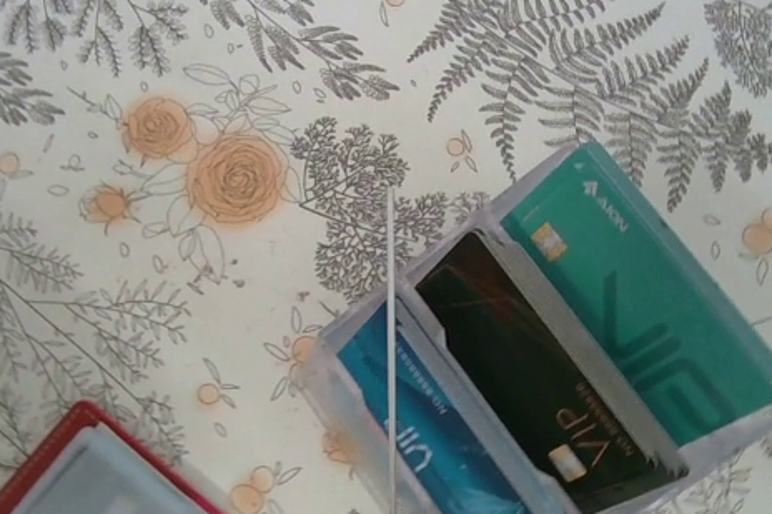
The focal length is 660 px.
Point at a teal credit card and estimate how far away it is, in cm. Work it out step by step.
Location: (679, 340)
Edge pixels: (544, 180), (741, 416)
Apparent size = sqrt((741 - 544)**2 + (416 - 180)**2) = 307 px
Physical size ~ 9.0 cm
Depth = focal length * physical size / apparent size = 660 * 9.0 / 307 = 19.3 cm
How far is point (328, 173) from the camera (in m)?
0.270
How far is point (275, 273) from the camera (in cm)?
26.3
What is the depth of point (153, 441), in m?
0.254
